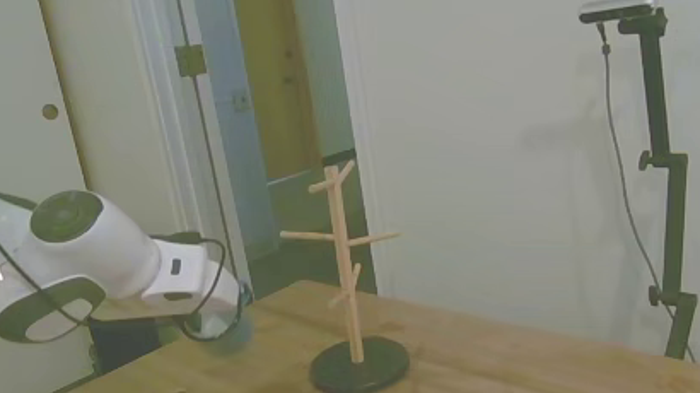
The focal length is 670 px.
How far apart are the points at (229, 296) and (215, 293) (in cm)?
3.0
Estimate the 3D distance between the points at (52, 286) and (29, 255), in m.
0.038
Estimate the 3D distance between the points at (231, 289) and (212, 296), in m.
0.040
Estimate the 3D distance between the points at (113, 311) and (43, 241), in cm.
22.4
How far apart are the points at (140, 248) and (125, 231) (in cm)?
3.6
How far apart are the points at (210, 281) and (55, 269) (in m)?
0.190
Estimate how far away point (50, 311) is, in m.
0.698
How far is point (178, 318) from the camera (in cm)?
92.6
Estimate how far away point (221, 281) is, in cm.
85.1
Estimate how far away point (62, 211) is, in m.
0.697
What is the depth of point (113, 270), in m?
0.734
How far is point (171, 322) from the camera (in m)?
0.936
